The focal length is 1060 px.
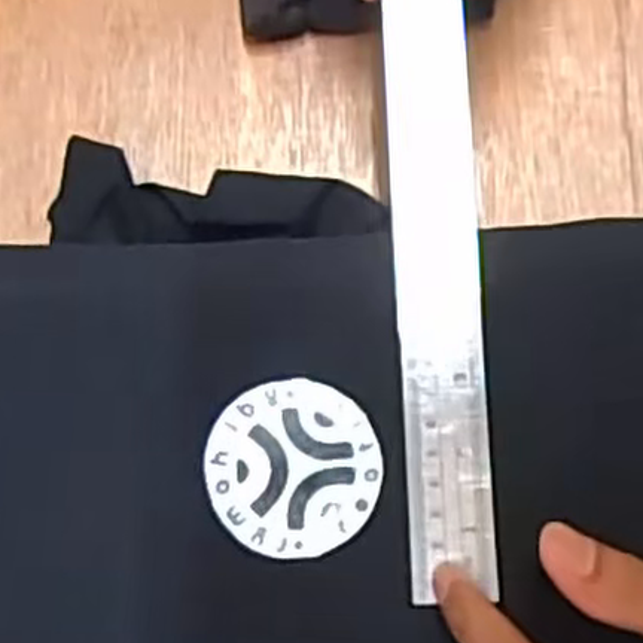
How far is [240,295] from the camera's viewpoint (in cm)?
38.5

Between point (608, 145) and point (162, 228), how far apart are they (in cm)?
21.5

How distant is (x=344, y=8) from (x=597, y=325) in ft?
0.62

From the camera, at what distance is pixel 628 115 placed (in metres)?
0.50

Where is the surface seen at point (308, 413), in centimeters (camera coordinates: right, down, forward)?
(-0.4, 3.1, 37.4)

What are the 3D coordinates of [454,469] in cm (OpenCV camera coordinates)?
(4.5, 4.9, 36.9)

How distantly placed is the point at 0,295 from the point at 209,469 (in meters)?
0.10

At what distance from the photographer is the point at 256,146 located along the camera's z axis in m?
0.50

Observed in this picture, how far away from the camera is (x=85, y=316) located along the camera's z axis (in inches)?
15.09

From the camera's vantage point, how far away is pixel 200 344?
38.0 centimetres

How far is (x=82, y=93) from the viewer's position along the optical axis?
50.2 centimetres

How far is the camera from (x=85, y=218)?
0.47 m

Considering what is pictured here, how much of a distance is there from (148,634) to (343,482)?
8.1 centimetres

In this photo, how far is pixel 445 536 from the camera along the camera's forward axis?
14.45 inches

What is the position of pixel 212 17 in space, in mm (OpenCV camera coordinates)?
(-54, -149, 503)

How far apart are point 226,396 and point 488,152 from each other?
0.20 meters

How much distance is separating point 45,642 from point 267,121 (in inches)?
9.74

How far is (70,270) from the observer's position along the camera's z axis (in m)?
0.40
